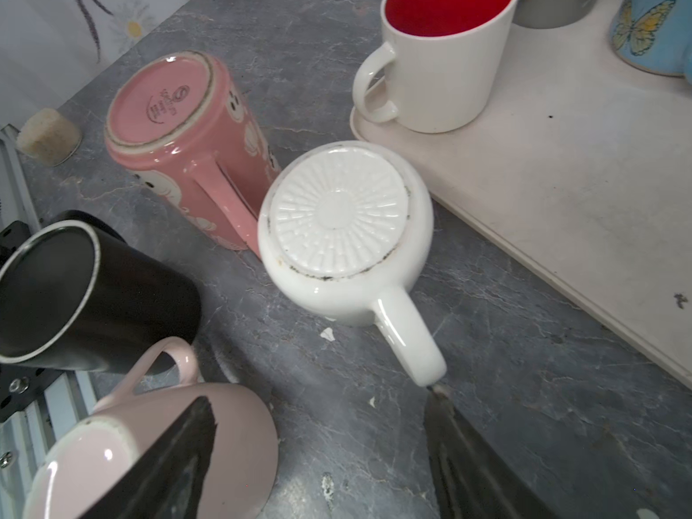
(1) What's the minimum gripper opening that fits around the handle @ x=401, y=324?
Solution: 1.7 centimeters
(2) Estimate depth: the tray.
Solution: About 21.2 centimeters from the camera.
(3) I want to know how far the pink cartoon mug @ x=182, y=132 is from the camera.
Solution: Looks like 16.1 centimeters.
